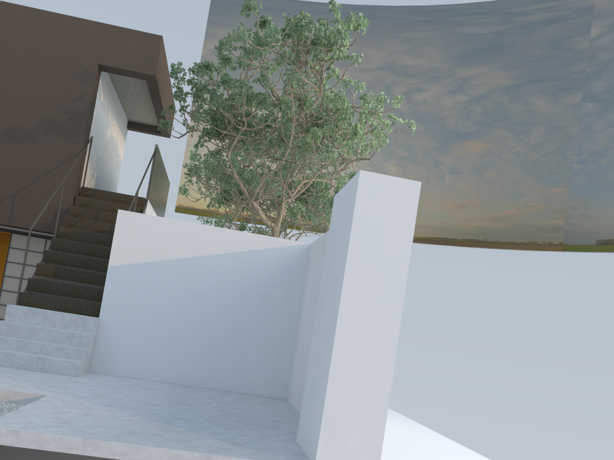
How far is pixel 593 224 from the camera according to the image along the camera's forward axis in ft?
60.3

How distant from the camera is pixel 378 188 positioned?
180 inches

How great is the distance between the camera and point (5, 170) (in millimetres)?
10087

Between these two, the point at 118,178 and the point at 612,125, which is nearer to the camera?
the point at 118,178

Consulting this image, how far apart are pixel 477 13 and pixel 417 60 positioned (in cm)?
257

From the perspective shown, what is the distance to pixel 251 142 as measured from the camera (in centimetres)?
1111

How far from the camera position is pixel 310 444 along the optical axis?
14.7 feet

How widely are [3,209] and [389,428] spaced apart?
8.55 m

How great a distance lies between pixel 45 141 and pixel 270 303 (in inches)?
199

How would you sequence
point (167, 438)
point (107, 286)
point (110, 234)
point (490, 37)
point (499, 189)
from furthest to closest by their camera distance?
point (490, 37), point (499, 189), point (110, 234), point (107, 286), point (167, 438)

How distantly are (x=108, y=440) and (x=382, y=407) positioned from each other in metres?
1.99

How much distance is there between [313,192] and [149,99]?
5.44 metres

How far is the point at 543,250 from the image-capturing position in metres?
19.1

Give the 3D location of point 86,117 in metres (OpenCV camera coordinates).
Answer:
(-3.80, -1.92, 10.42)

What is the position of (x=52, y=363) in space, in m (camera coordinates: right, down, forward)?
(-3.10, 1.62, 7.04)

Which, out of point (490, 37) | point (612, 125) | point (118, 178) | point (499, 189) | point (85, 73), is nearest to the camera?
point (85, 73)

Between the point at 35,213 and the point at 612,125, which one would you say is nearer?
the point at 35,213

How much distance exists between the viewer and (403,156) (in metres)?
22.1

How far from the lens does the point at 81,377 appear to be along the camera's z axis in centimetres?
712

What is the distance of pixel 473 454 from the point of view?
413 inches

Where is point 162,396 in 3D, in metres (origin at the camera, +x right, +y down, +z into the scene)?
(-1.64, 1.89, 6.55)

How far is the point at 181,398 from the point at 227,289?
78.3 inches

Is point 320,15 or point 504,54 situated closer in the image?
point 504,54
